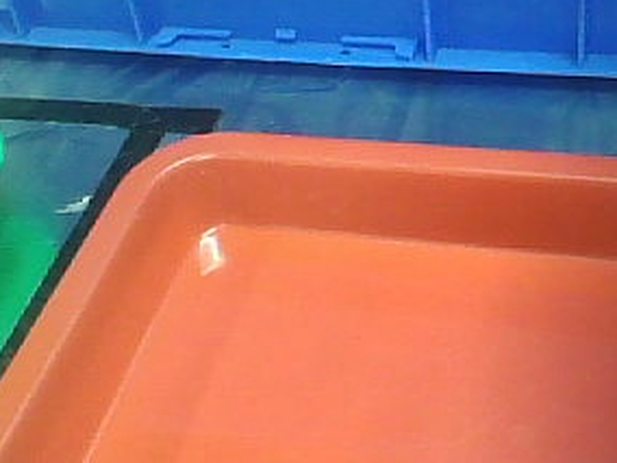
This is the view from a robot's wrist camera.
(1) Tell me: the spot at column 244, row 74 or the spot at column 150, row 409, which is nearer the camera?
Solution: spot at column 150, row 409
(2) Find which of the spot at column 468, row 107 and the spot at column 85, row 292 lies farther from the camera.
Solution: spot at column 468, row 107
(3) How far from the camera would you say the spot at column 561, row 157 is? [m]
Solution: 0.369
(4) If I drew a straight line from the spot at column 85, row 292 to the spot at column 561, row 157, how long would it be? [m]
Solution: 0.169
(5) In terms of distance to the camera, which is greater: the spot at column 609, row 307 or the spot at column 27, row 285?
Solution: spot at column 27, row 285
